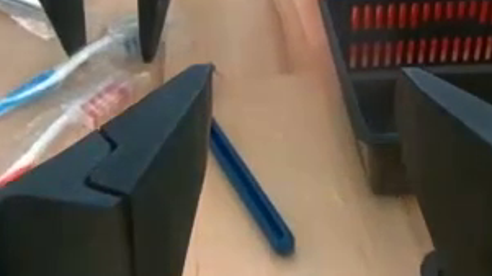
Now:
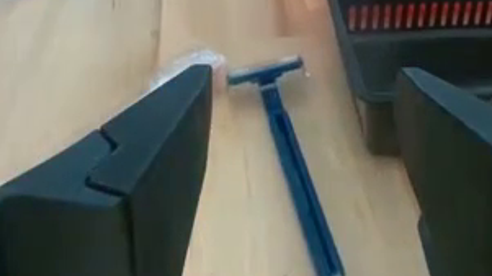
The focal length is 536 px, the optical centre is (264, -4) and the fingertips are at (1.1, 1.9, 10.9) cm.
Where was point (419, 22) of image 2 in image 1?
[419, 58]
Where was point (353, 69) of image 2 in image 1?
[354, 107]
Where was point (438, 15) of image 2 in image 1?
[438, 51]
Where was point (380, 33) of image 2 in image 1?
[380, 70]
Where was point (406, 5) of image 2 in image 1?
[406, 42]
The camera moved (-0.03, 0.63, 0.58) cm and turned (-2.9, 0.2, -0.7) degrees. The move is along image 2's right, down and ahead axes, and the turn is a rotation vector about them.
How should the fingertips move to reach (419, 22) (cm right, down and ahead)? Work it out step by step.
Match in image 1: (419, 58)
Lens distortion: small
Without the rotation = (419, 58) rotated by (2.9, -0.2, 0.7) degrees = (416, 32)
Shift in y = 32 - 22 = 10 px
Pixels from centre = 32 - (-4) = 36 px
Depth = (focal length * move down - pixels from centre * move ahead) / shift = (536 * 0.63 - 36 * 0.58) / 10 = (337.68 - 20.88) / 10 = 316.8 / 10 = 31.7 cm
Right of the camera = (x - centre x) * depth / focal length = (419 - 264) * 31.7 / 536 = 9.2 cm
Down from the camera = (y - centre y) * depth / focal length = (22 - (-4)) * 31.7 / 536 = 1.5 cm
Offset = (right, down, depth) - fingertips = (9.2, 1.5, 31.7) - (1.1, 1.9, 10.9) = (8.1, -0.4, 20.8) cm
Between the fingers? no
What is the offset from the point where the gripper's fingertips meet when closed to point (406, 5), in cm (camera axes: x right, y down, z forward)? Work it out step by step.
Match in image 1: (406, 42)
Lens distortion: small
Without the rotation = (406, 42) rotated by (2.9, -0.2, 0.7) degrees = (403, 16)
Shift in y = 16 - 5 = 11 px
Pixels from centre = 16 - (-4) = 20 px
Depth = (focal length * move down - pixels from centre * move ahead) / shift = (536 * 0.63 - 20 * 0.58) / 11 = (337.68 - 11.6) / 11 = 326.08 / 11 = 29.6 cm
Right of the camera = (x - centre x) * depth / focal length = (406 - 264) * 29.6 / 536 = 7.8 cm
Down from the camera = (y - centre y) * depth / focal length = (5 - (-4)) * 29.6 / 536 = 0.5 cm
Offset = (right, down, depth) - fingertips = (7.8, 0.5, 29.6) - (1.1, 1.9, 10.9) = (6.7, -1.4, 18.7) cm
Between the fingers? no
